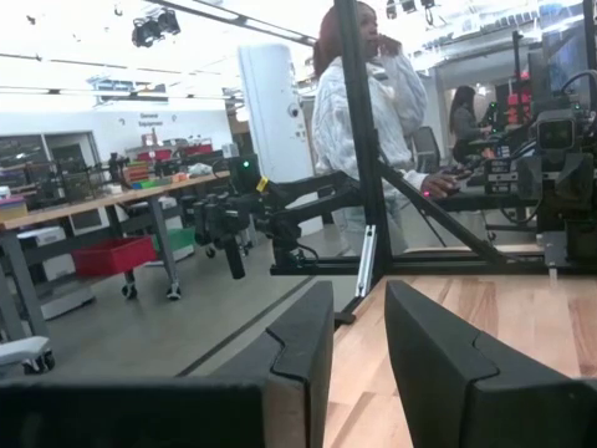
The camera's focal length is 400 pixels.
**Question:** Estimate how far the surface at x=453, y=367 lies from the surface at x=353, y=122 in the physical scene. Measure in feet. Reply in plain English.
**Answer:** Around 2.5 ft, point to point.

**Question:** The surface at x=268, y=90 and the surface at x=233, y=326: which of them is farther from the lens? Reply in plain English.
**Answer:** It would be the surface at x=268, y=90.

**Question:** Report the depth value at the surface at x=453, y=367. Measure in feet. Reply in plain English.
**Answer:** 0.2 ft.

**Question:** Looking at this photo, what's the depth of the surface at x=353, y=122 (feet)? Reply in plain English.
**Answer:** 2.6 ft.

